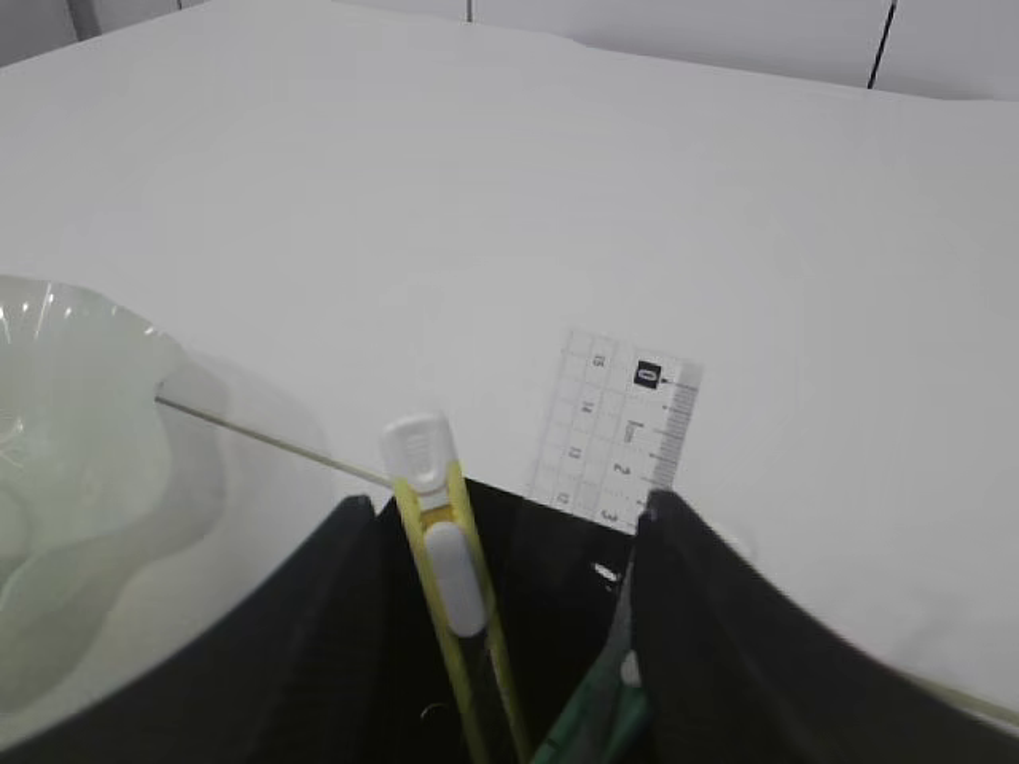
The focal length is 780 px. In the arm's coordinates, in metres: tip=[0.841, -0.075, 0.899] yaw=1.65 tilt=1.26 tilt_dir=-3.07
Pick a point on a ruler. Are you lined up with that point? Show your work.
Ruler: at (621, 409)
Where the gripper would land if lowered vertically: (496, 741)
Error right in the image ≈ 0.024 m
Error up in the image ≈ 0.034 m
Image right, in the arm's axes = (cos(yaw), sin(yaw)) = (cos(1.65), sin(1.65)) = (-0.079, 0.997)
Image up, in the arm's axes = (-sin(yaw), cos(yaw)) = (-0.997, -0.079)
Move = error right × image right + error up × image up = 0.024 × (-0.079, 0.997) + 0.034 × (-0.997, -0.079) = (-0.036, 0.021) m
Goal = tip + move = (0.841, -0.075) + (-0.036, 0.021) = (0.805, -0.054) m
Distance to move = √((-0.036)² + 0.021²) = 0.042 m
Lined up (within 0.02 m)? 0.042 ≥ 0.02, so no
